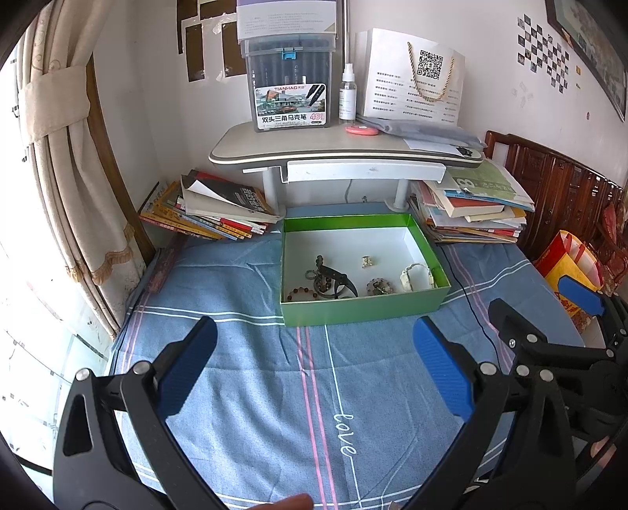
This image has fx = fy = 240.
Compare the depth of the green box at pixel 361,308 and the white watch at pixel 416,274; which is closer to the camera? the green box
Compare the depth of the small grey desk at pixel 345,157 and the point at 167,158; which is closer to the camera? the small grey desk at pixel 345,157
Compare the depth of the point at 501,248 and the marker case at pixel 290,86; which is closer to the camera? the marker case at pixel 290,86
Compare the depth of the point at 499,305 and the point at 364,221; which is closer to the camera? the point at 499,305
Compare the depth of the point at 431,344 and the point at 173,137; which is closer to the camera? the point at 431,344
Estimate how far from the lens the point at 397,141 is. A rough figure will do. about 0.35m
